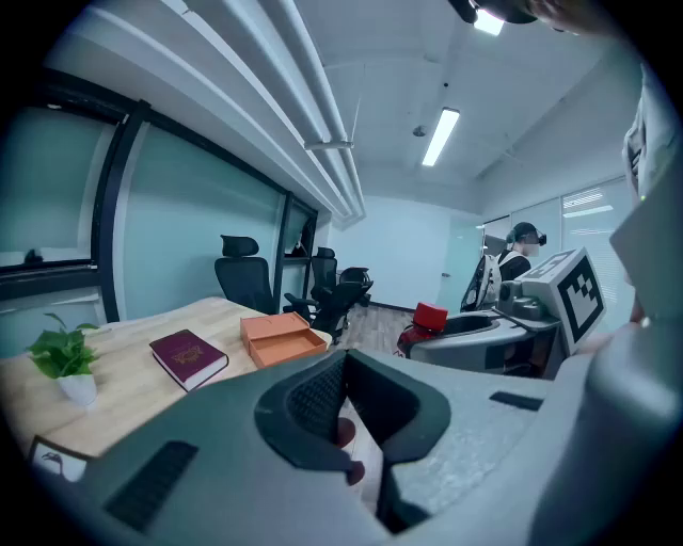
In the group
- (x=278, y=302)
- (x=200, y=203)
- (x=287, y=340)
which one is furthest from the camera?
(x=278, y=302)

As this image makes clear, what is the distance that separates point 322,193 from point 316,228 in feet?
2.27

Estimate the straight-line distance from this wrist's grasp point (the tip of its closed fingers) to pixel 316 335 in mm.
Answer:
542

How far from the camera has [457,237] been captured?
323.6 cm

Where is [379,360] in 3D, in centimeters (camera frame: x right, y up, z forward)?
(2.1, -5.4, 9.0)

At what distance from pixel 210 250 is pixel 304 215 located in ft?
5.87

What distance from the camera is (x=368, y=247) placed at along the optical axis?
357.6 centimetres

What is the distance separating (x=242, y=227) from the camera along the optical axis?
4.495 feet

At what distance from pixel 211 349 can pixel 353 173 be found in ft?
6.30

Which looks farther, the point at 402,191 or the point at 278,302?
the point at 402,191

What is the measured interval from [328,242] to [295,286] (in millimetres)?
968

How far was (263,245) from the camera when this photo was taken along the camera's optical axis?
171.4 centimetres

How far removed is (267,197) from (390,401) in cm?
200.0

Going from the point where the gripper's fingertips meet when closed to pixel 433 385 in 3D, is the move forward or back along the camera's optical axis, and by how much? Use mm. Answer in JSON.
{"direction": "back", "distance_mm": 59}

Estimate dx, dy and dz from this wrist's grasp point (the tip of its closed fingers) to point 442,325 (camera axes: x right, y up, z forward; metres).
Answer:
(0.080, 0.005, 0.018)

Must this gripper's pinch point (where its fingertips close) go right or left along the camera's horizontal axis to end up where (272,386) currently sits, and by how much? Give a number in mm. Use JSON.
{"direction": "left", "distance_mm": 39}

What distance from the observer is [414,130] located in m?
1.74

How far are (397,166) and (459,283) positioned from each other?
305.0 centimetres

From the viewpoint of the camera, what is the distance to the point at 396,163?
3.12 m

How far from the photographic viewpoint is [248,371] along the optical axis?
399 mm

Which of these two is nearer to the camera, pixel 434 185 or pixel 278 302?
pixel 278 302

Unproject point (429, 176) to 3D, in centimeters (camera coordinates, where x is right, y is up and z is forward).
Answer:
(202.4, 228.9, 322.8)

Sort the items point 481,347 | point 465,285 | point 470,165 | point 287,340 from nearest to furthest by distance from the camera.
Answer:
1. point 481,347
2. point 287,340
3. point 470,165
4. point 465,285

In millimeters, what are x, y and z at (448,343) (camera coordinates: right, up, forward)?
(79, -54, 104)

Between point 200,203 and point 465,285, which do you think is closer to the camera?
point 200,203

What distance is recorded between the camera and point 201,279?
101.6 cm

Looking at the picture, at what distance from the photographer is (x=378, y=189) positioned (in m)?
3.50
